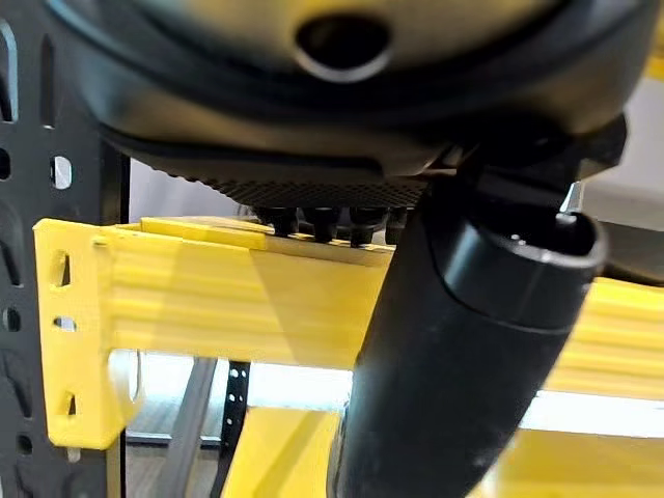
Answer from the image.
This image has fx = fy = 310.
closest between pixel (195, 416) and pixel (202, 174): Pixel (202, 174)
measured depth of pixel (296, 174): 6.7 centimetres
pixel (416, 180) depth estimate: 7.1 centimetres
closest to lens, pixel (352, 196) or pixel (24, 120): Pixel (352, 196)
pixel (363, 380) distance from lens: 8.0 centimetres
